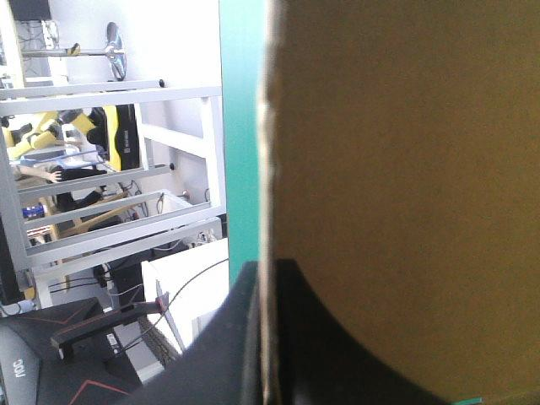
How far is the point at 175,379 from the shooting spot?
6.5 cm

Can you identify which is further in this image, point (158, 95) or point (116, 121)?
point (116, 121)

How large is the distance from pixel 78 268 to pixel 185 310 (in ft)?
2.02

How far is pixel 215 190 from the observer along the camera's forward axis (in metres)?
2.15

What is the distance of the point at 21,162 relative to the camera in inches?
139.26

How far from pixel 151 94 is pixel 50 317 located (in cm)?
97.5

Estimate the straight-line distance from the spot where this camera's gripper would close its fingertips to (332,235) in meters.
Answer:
0.04

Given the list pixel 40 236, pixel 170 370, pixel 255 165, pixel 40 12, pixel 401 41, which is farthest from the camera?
pixel 40 12

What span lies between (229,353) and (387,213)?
10.1cm

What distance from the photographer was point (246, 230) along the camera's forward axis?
0.53 metres

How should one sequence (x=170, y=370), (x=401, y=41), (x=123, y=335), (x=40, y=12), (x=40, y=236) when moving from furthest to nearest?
(x=40, y=12)
(x=40, y=236)
(x=123, y=335)
(x=401, y=41)
(x=170, y=370)

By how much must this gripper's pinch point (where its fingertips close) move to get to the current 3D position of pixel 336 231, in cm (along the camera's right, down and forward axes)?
(2.4, -1.3, 3.5)

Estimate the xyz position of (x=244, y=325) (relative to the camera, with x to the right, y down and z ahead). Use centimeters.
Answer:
(-0.4, 2.8, 8.2)

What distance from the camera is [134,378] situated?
134.5cm

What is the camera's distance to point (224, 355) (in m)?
0.07

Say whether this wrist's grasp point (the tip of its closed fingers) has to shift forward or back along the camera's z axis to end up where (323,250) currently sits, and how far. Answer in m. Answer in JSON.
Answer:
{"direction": "forward", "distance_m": 0.036}

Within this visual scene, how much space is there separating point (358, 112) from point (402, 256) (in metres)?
0.06

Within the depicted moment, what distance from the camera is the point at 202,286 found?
154.0 cm

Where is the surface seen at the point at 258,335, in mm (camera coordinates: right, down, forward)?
(-2, 30, 82)

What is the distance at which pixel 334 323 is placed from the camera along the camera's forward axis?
0.273 ft

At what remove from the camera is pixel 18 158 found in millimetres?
3535

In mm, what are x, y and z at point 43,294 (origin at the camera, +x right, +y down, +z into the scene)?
(-942, 475, 1780)

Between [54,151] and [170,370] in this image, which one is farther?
[54,151]

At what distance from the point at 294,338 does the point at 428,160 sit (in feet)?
0.34

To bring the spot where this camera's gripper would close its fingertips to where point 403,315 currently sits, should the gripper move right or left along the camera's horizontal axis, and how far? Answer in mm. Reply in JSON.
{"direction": "right", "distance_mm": 52}

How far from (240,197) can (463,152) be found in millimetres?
379

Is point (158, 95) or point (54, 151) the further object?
point (54, 151)
